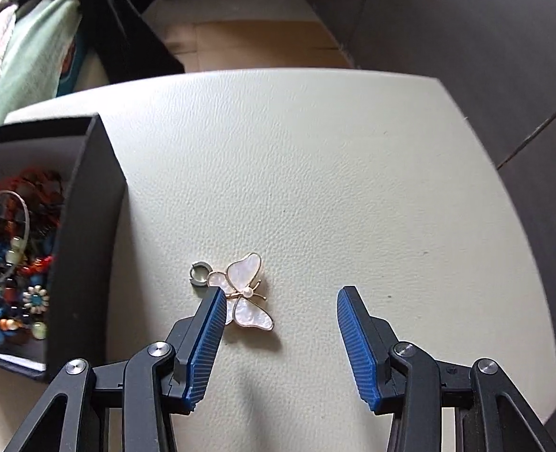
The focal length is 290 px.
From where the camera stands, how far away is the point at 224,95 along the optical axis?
0.626 feet

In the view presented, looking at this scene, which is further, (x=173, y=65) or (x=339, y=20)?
(x=339, y=20)

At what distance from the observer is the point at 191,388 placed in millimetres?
68

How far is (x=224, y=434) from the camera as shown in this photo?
4.33 inches

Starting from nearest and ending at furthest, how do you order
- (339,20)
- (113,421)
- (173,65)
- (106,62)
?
(113,421), (106,62), (173,65), (339,20)

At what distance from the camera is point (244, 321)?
0.436 ft

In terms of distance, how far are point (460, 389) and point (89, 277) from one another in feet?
0.464

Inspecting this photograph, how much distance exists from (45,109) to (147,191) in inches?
5.15

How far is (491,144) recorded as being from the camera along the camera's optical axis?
0.480 meters

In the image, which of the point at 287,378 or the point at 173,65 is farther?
the point at 173,65

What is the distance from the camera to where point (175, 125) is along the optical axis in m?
0.174

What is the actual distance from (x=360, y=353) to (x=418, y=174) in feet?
0.497

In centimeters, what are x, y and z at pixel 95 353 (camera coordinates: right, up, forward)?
(-8.2, -5.8, 10.3)

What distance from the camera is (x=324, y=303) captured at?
0.477ft

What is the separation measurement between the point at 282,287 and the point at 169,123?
4.93 inches

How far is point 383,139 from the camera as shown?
197 millimetres

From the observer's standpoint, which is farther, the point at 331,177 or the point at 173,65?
the point at 173,65

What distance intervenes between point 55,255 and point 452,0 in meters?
0.802

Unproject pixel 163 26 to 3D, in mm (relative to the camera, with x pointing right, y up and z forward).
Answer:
(-448, 767, 875)

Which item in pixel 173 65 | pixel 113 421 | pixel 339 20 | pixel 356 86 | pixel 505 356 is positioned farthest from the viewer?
pixel 339 20

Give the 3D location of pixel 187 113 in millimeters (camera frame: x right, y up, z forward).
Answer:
(-61, 75, 179)

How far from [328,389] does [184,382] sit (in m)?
0.085

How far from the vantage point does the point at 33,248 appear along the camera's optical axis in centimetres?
10.4
